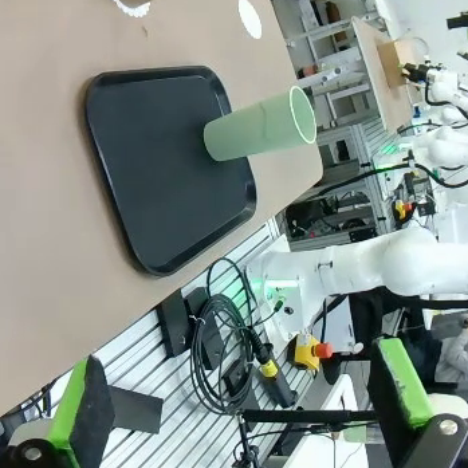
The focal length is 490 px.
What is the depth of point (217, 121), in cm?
74.6
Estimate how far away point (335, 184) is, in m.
2.579
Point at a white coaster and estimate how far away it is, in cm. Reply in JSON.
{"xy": [142, 10], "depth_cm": 68.2}
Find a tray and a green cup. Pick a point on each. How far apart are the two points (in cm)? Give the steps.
Tray: at (177, 197), depth ≈ 66.8 cm
Green cup: at (279, 122), depth ≈ 67.6 cm
Offset in the image plane ≈ 17.9 cm
Depth offset = 67.6 − 66.8 = 0.8 cm
Total distance = √(offset in the image plane² + depth offset²) = √(17.9² + 0.8²) = 17.9 cm
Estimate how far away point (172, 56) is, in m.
0.726
